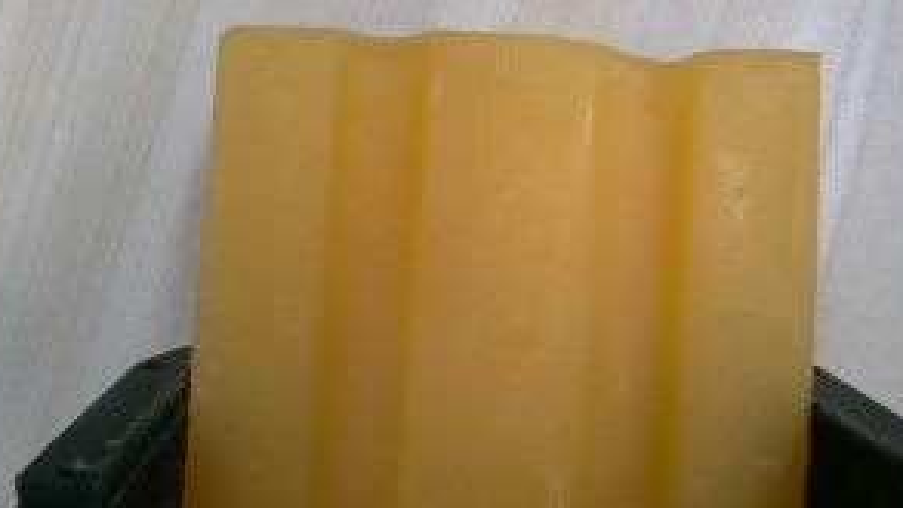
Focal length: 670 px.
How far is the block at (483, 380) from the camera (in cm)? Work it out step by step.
Real size ≈ 6.5 cm
Opposite edges: (195, 364), (807, 398)
Size in pixels = √((807 - 195)² + (398 - 364)²) = 613 px
Depth = focal length · real size / size in pixels = 670 · 6.5 / 613 = 7.1 cm
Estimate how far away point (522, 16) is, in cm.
10.9
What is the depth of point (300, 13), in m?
0.110
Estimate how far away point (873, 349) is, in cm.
10.5
